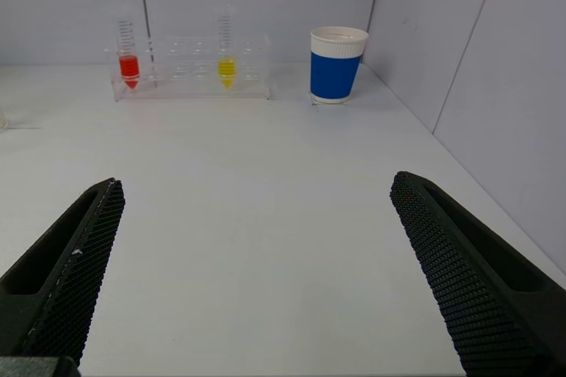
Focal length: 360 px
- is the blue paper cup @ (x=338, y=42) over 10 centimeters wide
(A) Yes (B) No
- B
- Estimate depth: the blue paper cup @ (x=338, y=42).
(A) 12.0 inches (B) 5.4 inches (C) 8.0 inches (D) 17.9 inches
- D
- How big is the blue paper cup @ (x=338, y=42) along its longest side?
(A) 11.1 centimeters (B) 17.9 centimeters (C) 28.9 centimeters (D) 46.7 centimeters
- A
